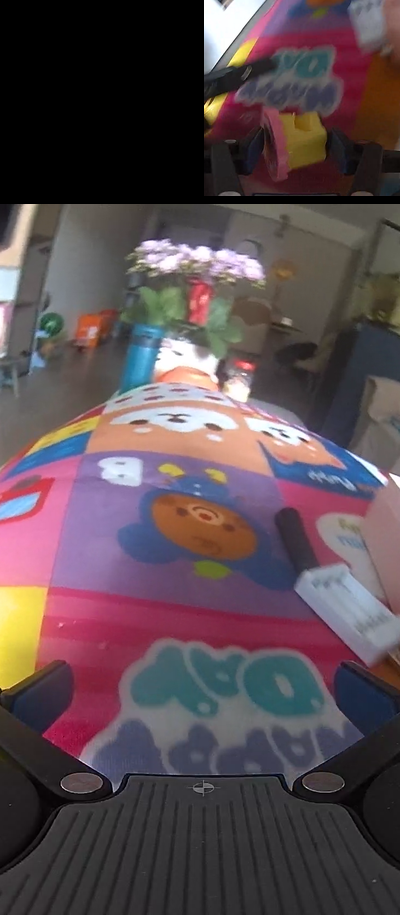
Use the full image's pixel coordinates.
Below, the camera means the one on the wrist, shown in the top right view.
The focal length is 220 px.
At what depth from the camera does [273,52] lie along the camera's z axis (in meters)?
0.312

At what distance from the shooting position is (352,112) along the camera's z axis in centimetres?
20.6

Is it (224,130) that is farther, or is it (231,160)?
(224,130)

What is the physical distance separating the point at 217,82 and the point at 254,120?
3.72 inches

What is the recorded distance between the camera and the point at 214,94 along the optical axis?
179mm

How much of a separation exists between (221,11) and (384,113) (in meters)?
1.572

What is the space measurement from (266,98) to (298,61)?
0.199ft

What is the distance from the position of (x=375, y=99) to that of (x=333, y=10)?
0.161 m

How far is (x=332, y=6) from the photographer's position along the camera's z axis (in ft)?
0.994

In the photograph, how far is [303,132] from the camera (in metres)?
0.126

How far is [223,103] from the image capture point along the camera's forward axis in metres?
0.310

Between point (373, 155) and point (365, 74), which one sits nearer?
point (373, 155)

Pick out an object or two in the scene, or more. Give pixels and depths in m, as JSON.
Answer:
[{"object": "yellow block", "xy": [306, 139], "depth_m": 0.122}, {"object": "colourful play mat", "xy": [323, 31], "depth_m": 0.285}, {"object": "pink disc", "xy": [273, 145], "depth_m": 0.123}]

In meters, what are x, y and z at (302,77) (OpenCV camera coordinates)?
(0.000, -0.024, 0.263)

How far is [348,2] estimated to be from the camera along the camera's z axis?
0.292 metres

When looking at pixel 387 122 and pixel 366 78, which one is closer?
pixel 387 122

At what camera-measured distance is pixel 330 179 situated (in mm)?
182

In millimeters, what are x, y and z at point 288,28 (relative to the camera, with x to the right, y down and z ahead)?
(-19, -103, 325)
